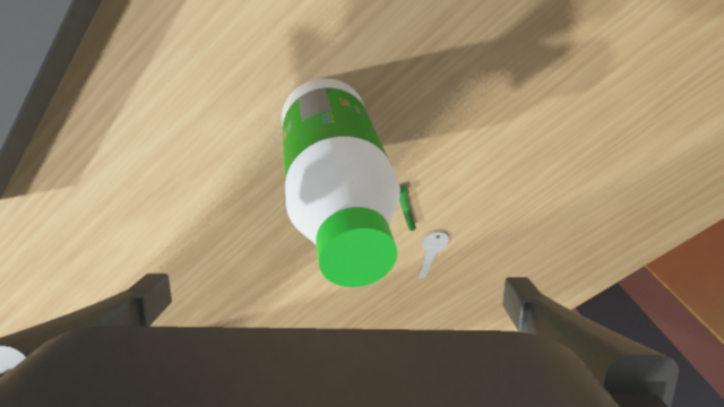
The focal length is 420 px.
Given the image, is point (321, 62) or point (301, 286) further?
point (301, 286)

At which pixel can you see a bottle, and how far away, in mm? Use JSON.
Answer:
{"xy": [339, 182], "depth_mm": 165}

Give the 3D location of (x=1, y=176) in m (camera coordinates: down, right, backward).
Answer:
(-0.014, -0.186, -0.215)

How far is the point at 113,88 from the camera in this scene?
0.733 feet

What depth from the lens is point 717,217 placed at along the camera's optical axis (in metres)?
0.378

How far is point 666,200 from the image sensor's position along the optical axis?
0.353 meters

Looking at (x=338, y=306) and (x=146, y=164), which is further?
(x=338, y=306)

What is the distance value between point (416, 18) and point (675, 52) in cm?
17.8

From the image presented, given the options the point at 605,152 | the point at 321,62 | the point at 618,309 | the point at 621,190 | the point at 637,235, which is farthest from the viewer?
the point at 618,309

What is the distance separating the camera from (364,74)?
24.3 cm

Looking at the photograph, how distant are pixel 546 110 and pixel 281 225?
0.198 metres

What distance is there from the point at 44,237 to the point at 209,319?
129mm

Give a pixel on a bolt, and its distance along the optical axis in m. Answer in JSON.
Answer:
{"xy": [406, 207], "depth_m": 0.296}

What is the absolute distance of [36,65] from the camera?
169 mm

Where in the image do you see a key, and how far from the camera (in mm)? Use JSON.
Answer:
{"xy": [431, 247], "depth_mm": 330}

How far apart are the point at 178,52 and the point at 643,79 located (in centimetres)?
29.0

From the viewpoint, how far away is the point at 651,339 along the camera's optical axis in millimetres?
1341

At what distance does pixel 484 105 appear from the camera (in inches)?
10.59

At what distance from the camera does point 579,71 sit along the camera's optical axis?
0.875ft

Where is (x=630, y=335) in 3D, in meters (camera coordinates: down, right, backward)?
(0.437, 0.892, -1.385)
